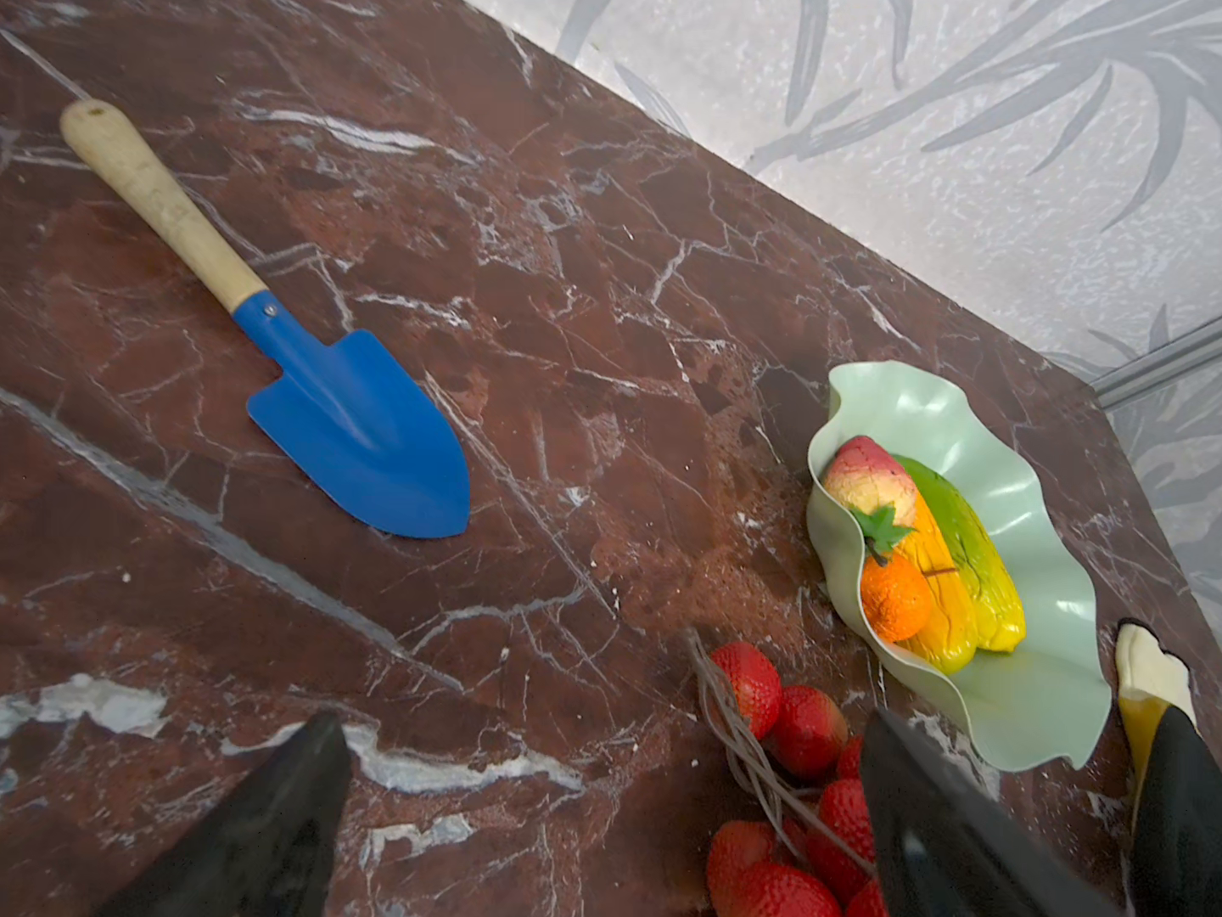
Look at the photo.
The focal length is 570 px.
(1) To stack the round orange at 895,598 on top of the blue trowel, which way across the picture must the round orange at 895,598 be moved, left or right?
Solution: Left.
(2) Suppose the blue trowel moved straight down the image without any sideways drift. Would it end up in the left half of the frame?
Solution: Yes.
